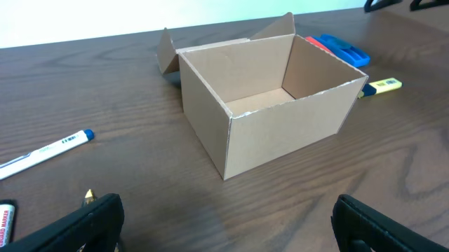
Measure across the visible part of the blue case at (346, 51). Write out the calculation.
Actual span ≈ 12.2 cm
Edges: (320, 37), (367, 63)
Span in the image = sqrt((367 - 320)^2 + (63 - 37)^2) = 54 px
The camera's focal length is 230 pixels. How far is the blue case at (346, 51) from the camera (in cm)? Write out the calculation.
Depth = focal length * actual span / span in the image = 230 * 12.2 / 54 = 52.0 cm
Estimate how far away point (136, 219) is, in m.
0.228
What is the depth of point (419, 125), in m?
0.367
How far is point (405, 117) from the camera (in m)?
0.379
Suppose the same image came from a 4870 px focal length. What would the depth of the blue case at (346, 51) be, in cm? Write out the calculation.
Depth = focal length * actual span / span in the image = 4870 * 12.2 / 54 = 1100.3 cm
